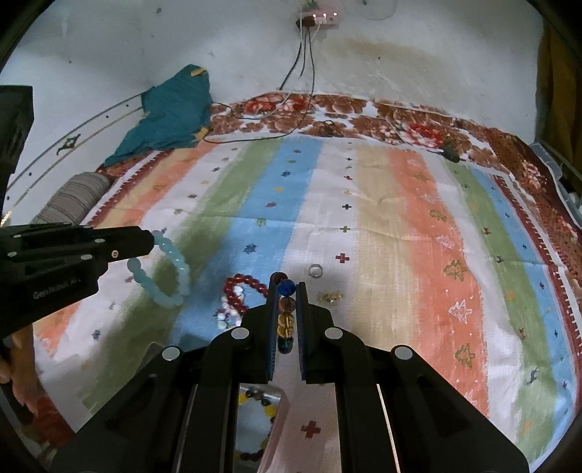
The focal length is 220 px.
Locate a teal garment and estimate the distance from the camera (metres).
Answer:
[171, 116], 0.722 metres

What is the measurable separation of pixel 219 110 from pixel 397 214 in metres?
0.887

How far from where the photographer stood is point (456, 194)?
425 mm

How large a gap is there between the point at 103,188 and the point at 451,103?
54.51 inches

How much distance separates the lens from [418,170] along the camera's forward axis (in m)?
0.496

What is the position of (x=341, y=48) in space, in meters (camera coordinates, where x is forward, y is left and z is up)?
(0.648, -0.205, 0.770)

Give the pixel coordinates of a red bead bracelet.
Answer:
(242, 293)

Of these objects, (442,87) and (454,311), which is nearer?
(454,311)

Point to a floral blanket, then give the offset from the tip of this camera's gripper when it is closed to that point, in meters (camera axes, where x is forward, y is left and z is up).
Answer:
[364,109], offset (0.607, -0.288, 0.538)

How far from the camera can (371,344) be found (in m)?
0.227

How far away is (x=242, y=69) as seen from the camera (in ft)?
2.629

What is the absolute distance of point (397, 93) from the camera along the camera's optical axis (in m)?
0.717

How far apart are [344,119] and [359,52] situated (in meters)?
0.336

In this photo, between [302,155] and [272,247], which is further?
[302,155]

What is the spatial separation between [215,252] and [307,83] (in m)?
0.849

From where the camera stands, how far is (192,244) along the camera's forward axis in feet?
1.178

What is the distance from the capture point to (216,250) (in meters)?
0.348

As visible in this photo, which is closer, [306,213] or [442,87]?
[306,213]

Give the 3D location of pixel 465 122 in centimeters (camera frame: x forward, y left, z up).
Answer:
(65.1, -76.0, 50.4)

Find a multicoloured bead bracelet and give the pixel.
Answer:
[286,313]

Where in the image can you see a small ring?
(315, 270)

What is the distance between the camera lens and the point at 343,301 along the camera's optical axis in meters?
0.272

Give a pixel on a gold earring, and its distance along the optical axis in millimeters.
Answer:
(330, 298), 277 millimeters
